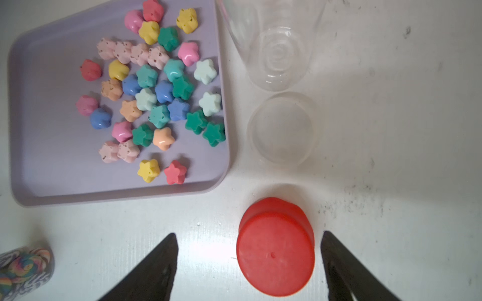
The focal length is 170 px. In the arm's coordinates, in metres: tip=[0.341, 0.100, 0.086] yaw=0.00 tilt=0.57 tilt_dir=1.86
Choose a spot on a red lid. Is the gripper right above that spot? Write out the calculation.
Red lid: at (275, 246)
Going straight down, the gripper lands at: (256, 215)
Offset right in the picture ≈ 0.015 m
Offset up in the picture ≈ -0.023 m
Picture right, in the arm's axes = (cos(yaw), sin(yaw)) = (cos(0.00), sin(0.00)) = (1.000, 0.000)
Picture up, in the arm's axes = (-sin(yaw), cos(yaw)) = (0.000, 1.000)
Move = offset right × picture right + offset up × picture up = 0.015 × (1.000, 0.000) + (-0.023) × (0.000, 1.000) = (0.015, -0.023) m
Target = tip + move = (0.341, 0.100) + (0.015, -0.023) = (0.356, 0.077) m
Length of the move = √(0.015² + (-0.023)²) = 0.027 m
Lined up (within 0.02 m)? 0.027 ≥ 0.02, so no
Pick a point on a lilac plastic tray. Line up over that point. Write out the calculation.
Lilac plastic tray: at (59, 172)
Going straight down, the gripper lands at: (256, 215)
Offset right in the picture ≈ -0.260 m
Offset up in the picture ≈ 0.027 m
Picture right, in the arm's axes = (cos(yaw), sin(yaw)) = (cos(0.00), sin(0.00)) = (1.000, 0.000)
Picture up, in the arm's axes = (-sin(yaw), cos(yaw)) = (0.000, 1.000)
Move = offset right × picture right + offset up × picture up = -0.260 × (1.000, 0.000) + 0.027 × (0.000, 1.000) = (-0.260, 0.027) m
Target = tip + move = (0.341, 0.100) + (-0.260, 0.027) = (0.081, 0.127) m
Length of the move = √((-0.260)² + 0.027²) = 0.261 m
Lined up before moving (within 0.02 m)? 0.261 ≥ 0.02, so no
